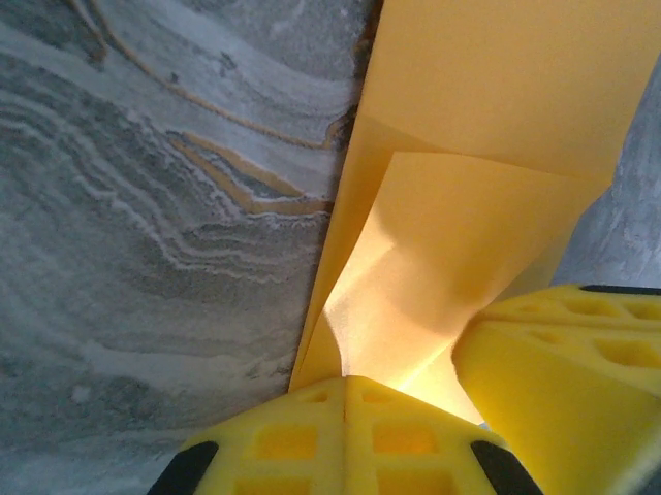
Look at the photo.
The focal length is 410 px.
The distance separating the spot at (117,466) and the paper at (484,124) is roughly 9 cm.
Measured in 3D, the distance from the spot at (544,58) to the spot at (290,250) is 7 cm.
Between the spot at (600,363) and the spot at (433,231), the distance is 4 cm.
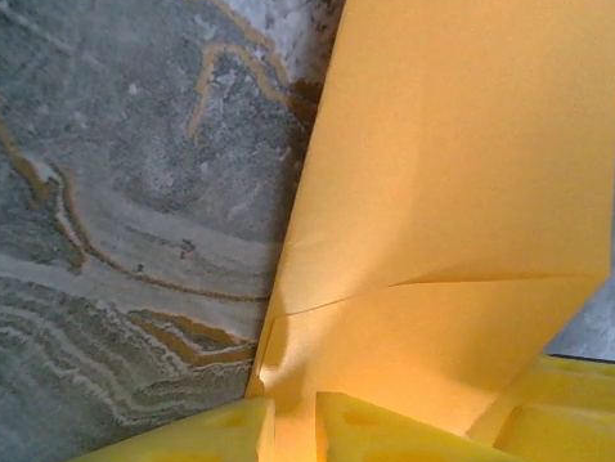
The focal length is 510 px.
The distance separating the spot at (319,388) and the paper at (468,140) is roughly 5 cm.
Measured in 3D, the distance from the spot at (98,249) to the spot at (73,389) is 2 cm.
Between the spot at (452,215) and the spot at (337,236), the distance is 3 cm.
